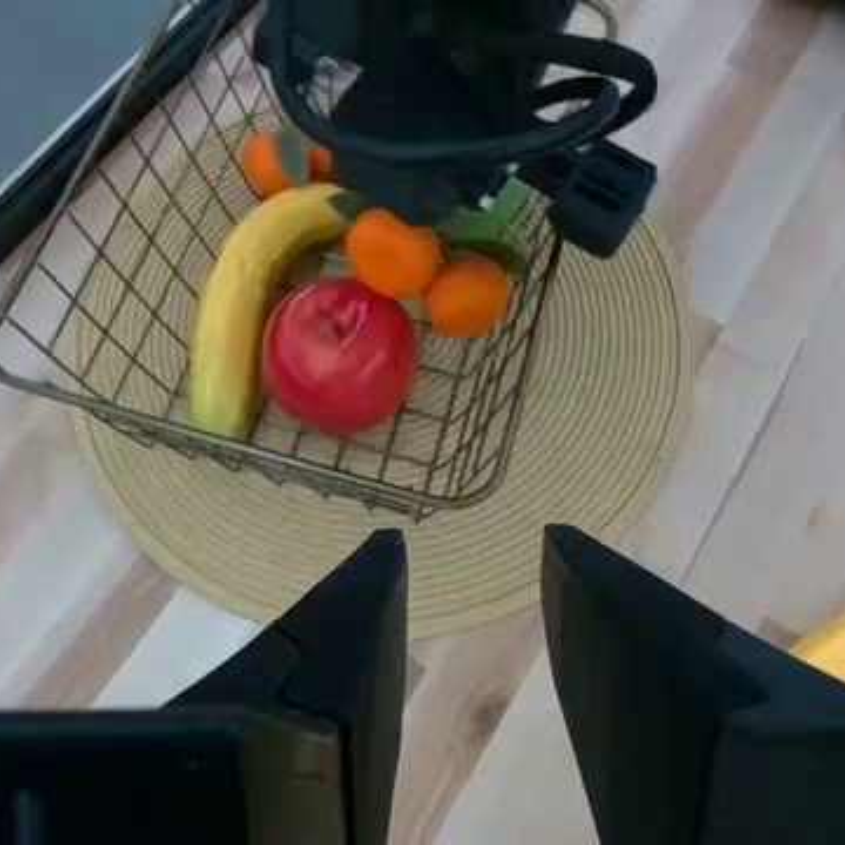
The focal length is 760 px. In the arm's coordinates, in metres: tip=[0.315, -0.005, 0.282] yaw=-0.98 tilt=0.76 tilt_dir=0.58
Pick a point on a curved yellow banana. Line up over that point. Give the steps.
Curved yellow banana: at (235, 306)
Going straight down, the gripper lands at: (417, 707)
Gap right in the image: about -0.098 m
Gap up in the image: about 0.203 m
Image right, in the arm's axes = (cos(yaw), sin(yaw)) = (cos(-0.98), sin(-0.98)) = (0.557, -0.830)
Image up, in the arm's axes = (-sin(yaw), cos(yaw)) = (0.830, 0.557)
Move = gap right * image right + gap up * image up = -0.098 * (0.557, -0.830) + 0.203 * (0.830, 0.557) = (0.114, 0.194) m
New position = tip + move = (0.315, -0.005) + (0.114, 0.194) = (0.429, 0.189) m
Length of the move = sqrt(0.114^2 + 0.194^2) = 0.225 m
Lined up before the move (within 0.02 m)? 0.225 >= 0.02, so no
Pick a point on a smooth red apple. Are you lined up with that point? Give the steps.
Smooth red apple: at (341, 355)
Going straight down, the gripper lands at: (417, 707)
Gap right in the image: about -0.038 m
Gap up in the image: about 0.157 m
Image right, in the arm's axes = (cos(yaw), sin(yaw)) = (cos(-0.98), sin(-0.98)) = (0.557, -0.830)
Image up, in the arm's axes = (-sin(yaw), cos(yaw)) = (0.830, 0.557)
Move = gap right * image right + gap up * image up = -0.038 * (0.557, -0.830) + 0.157 * (0.830, 0.557) = (0.109, 0.119) m
New position = tip + move = (0.315, -0.005) + (0.109, 0.119) = (0.424, 0.114) m
Length of the move = sqrt(0.109^2 + 0.119^2) = 0.161 m
Lined up (within 0.02 m)? 0.161 >= 0.02, so no
